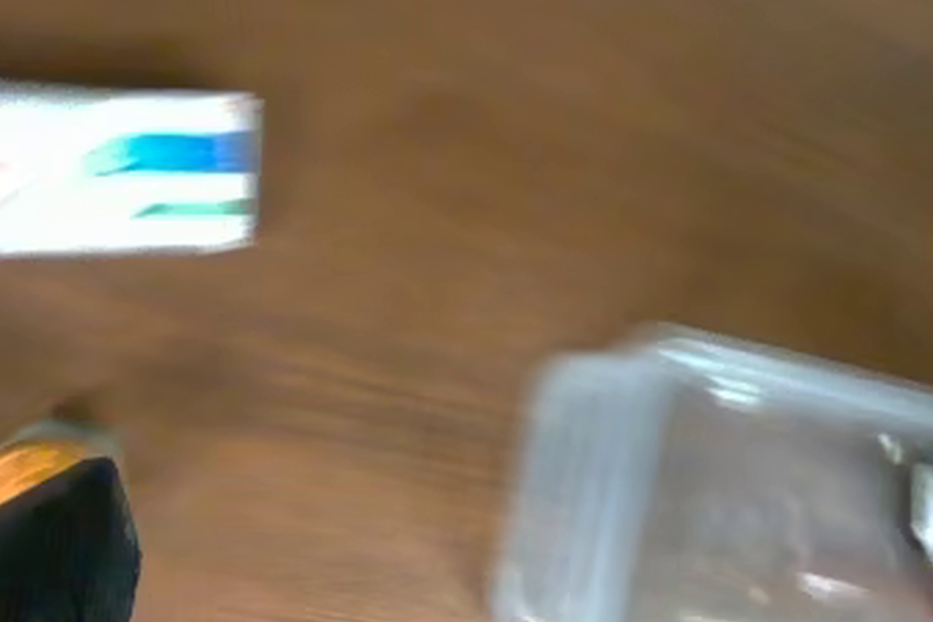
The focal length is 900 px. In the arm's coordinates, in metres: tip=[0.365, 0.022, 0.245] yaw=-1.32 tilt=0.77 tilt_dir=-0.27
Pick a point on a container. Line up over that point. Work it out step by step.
Container: at (714, 560)
Going straight down, the gripper lands at: (265, 402)
Offset right in the image ≈ 0.194 m
Offset up in the image ≈ -0.069 m
Image right, in the arm's axes = (cos(yaw), sin(yaw)) = (cos(-1.32), sin(-1.32)) = (0.248, -0.969)
Image up, in the arm's axes = (-sin(yaw), cos(yaw)) = (0.969, 0.248)
Move = offset right · image right + offset up · image up = 0.194 · (0.248, -0.969) + (-0.069) · (0.969, 0.248) = (-0.019, -0.205) m
Target = tip + move = (0.365, 0.022) + (-0.019, -0.205) = (0.346, -0.183) m
Distance to move = √((-0.019)² + (-0.205)²) = 0.206 m
Lined up already (within 0.02 m)? 0.206 ≥ 0.02, so no
